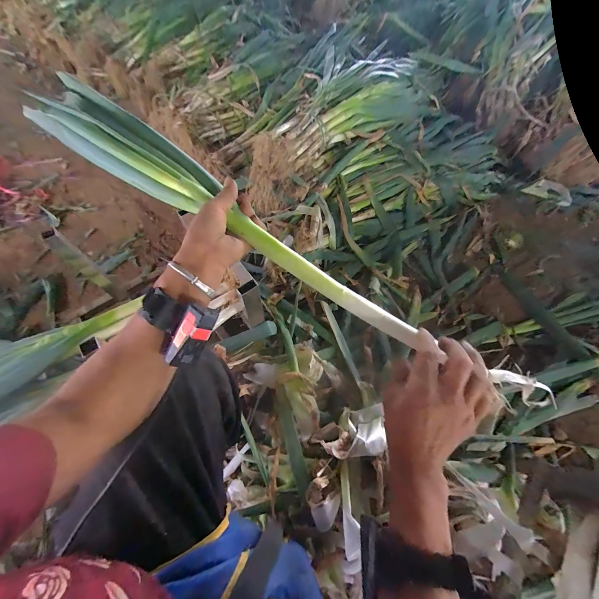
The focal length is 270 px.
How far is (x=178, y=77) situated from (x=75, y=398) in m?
1.750

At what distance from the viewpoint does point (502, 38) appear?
136.8 cm

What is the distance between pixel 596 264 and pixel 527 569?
1.044 meters

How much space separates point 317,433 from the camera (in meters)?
0.609

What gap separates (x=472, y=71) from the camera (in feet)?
4.711

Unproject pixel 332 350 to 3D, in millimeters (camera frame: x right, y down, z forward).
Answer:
(90, 138, 730)

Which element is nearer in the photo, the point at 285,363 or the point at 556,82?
the point at 285,363

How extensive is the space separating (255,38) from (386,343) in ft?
5.589

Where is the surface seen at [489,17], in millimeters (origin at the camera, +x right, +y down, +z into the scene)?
(1053, -1562, 1486)

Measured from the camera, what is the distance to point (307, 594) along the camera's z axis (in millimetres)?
304

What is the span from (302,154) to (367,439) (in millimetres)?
865

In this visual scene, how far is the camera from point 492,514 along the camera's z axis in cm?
52.1

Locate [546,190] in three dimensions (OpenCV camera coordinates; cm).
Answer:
(113.1, -50.1, 123.1)

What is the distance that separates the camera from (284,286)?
3.128 ft

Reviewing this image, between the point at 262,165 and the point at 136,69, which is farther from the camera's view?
the point at 136,69

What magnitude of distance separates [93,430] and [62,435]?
2.4 centimetres

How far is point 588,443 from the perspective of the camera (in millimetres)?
728

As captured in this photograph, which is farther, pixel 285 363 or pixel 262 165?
pixel 262 165

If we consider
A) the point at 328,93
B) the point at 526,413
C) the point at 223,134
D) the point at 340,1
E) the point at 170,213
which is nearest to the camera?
the point at 526,413

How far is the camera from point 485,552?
0.491 m

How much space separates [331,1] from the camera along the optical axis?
184.2 cm

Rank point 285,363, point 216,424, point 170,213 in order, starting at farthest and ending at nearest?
point 170,213, point 285,363, point 216,424

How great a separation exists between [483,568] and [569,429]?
51.1cm
